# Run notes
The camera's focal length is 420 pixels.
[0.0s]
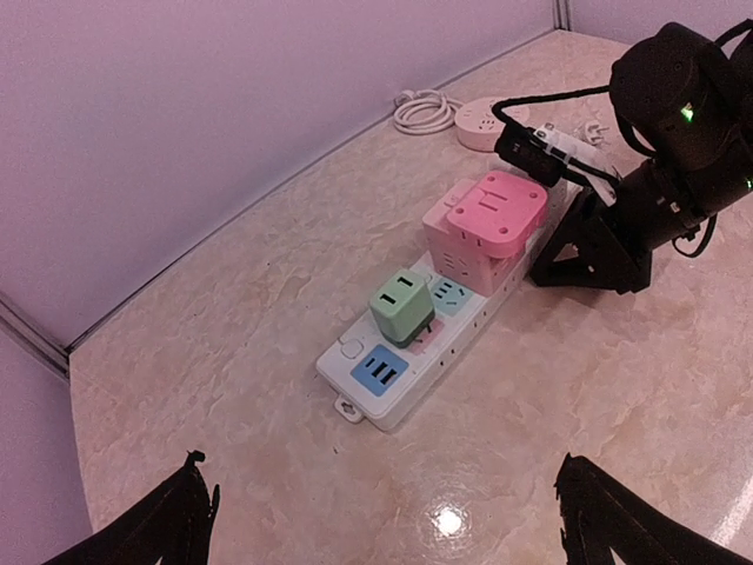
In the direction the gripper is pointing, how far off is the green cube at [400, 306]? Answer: Close to 0.18 m.
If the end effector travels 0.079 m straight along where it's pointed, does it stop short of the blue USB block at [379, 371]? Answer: yes
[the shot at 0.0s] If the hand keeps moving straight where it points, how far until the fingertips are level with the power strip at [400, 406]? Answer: I'd say 0.16 m.
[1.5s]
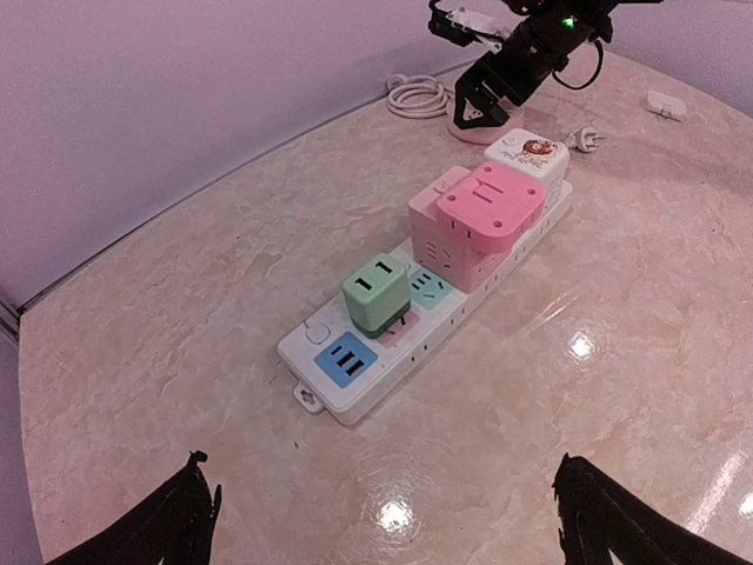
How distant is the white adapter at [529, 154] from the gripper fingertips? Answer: approx 0.29 m
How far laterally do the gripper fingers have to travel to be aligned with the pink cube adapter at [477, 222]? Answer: 0.06 m right, roughly.
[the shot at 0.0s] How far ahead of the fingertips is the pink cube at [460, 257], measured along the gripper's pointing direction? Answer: 0.21 m from the fingertips.
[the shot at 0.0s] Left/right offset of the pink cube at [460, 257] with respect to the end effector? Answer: Something like 0.06 m right.
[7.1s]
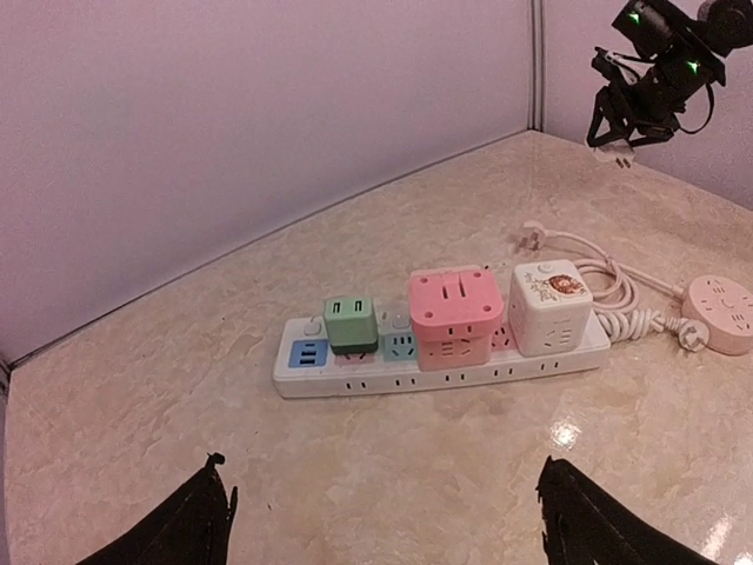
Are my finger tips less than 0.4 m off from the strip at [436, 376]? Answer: yes
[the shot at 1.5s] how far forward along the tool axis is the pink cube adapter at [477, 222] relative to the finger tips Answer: Looks like 0.17 m.
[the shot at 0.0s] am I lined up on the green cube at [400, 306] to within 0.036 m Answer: no
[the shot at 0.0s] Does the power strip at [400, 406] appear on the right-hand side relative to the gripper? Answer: yes
